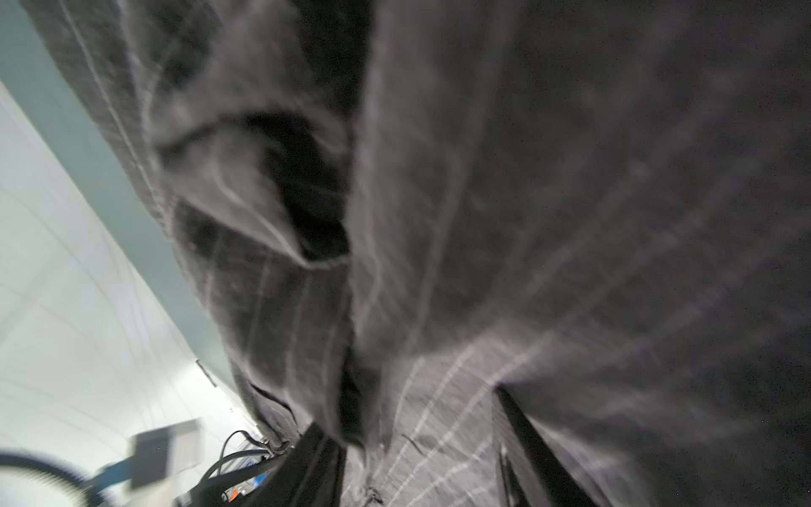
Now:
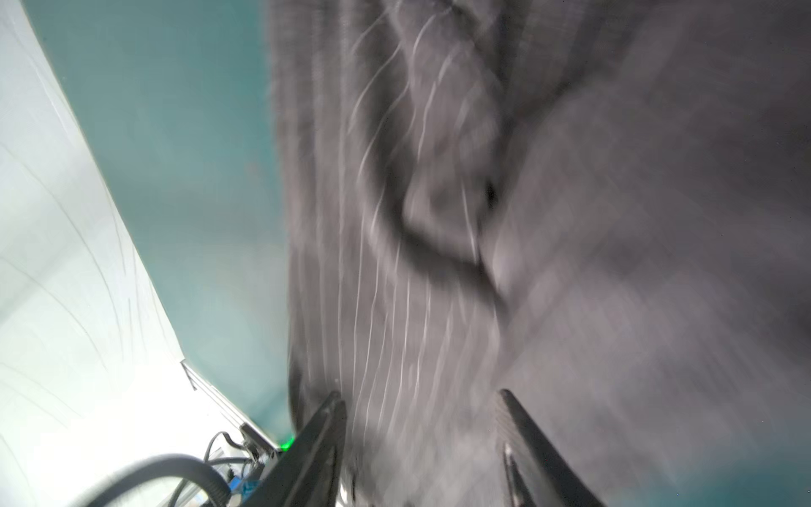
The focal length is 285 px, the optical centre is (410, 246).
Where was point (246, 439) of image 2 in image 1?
[265, 437]
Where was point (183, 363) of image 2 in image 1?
[198, 362]
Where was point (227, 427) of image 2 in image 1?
[245, 426]
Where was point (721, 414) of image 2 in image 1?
out of view
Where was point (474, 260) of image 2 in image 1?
moved
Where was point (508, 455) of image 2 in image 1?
moved
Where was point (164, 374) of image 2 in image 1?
[182, 374]
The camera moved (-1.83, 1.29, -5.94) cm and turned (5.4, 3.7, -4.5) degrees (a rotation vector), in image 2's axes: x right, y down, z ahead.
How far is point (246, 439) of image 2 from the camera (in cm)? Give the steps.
Match in image 1: (265, 437)
Lens distortion: small, but non-square pixels can throw off triangulation
Depth by eye ≈ 50.9 cm
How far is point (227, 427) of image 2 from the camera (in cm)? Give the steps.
Match in image 1: (245, 426)
Lens distortion: small, but non-square pixels can throw off triangulation
Depth by eye ≈ 59.3 cm
